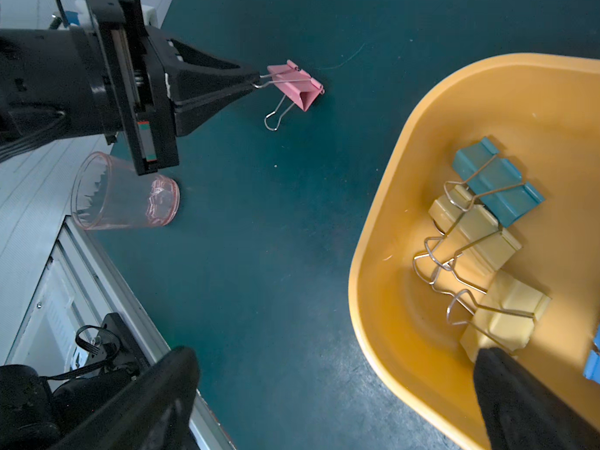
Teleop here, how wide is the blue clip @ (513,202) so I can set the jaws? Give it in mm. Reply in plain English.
The span of the blue clip @ (513,202) from edge to edge is 27 mm.

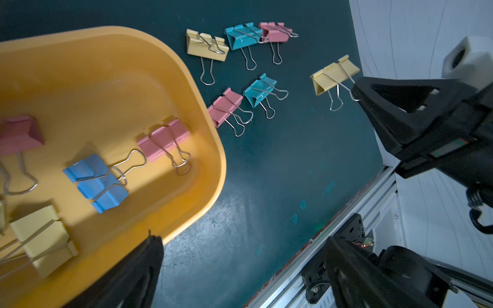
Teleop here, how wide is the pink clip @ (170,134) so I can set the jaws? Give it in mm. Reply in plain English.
The span of the pink clip @ (170,134) from edge to edge is 27 mm.

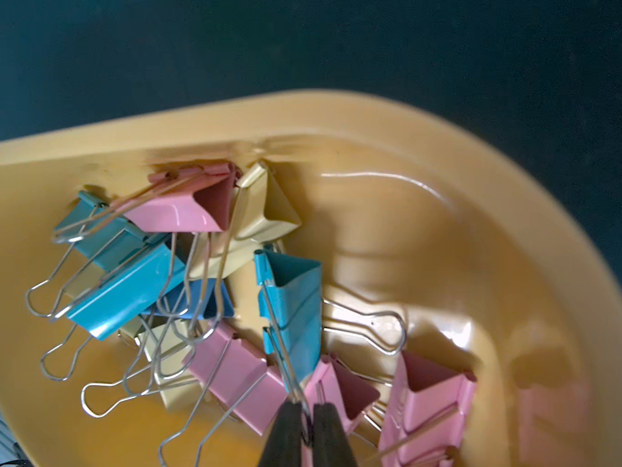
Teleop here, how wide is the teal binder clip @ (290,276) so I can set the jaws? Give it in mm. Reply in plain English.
The span of the teal binder clip @ (290,276) from edge to edge is 24 mm.

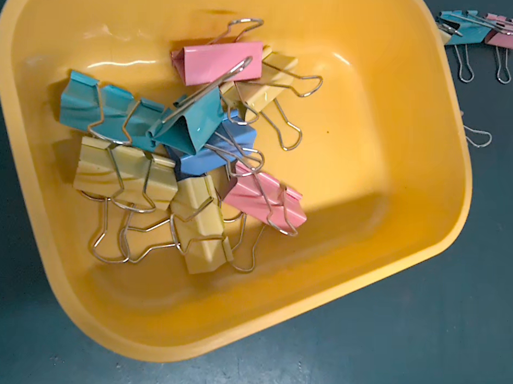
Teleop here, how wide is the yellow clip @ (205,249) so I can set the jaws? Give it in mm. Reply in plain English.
The span of the yellow clip @ (205,249) from edge to edge is 28 mm.

